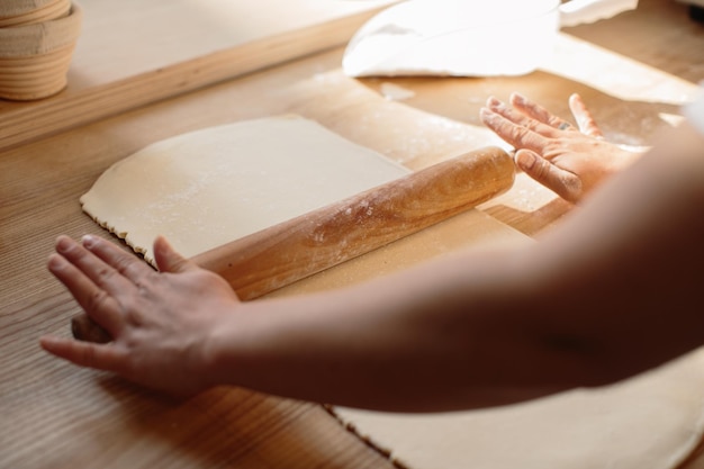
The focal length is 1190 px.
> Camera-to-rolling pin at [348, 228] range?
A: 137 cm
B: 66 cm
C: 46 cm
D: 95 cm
D
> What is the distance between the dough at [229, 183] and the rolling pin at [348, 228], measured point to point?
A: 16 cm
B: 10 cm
A
